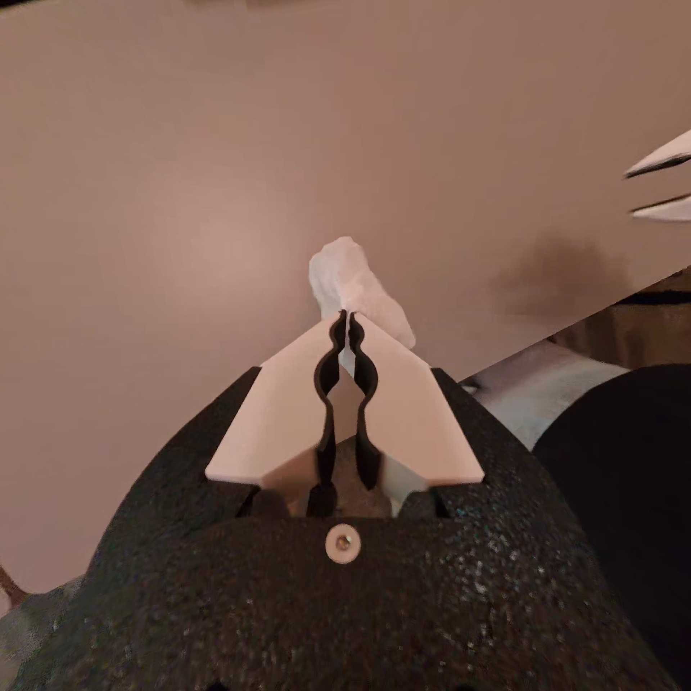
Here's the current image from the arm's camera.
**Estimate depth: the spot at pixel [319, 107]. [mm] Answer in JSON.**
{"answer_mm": 357}

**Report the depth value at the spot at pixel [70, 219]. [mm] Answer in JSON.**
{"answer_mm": 322}

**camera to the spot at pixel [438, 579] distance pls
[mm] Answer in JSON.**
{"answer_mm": 46}

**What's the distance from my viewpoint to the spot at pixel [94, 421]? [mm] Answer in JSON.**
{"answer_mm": 347}

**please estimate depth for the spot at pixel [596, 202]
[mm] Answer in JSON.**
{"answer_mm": 440}

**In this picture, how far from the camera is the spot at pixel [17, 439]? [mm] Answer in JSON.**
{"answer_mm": 334}

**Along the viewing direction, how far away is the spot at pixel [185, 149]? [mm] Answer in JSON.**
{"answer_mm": 335}

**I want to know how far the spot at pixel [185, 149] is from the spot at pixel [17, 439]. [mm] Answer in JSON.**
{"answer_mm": 387}

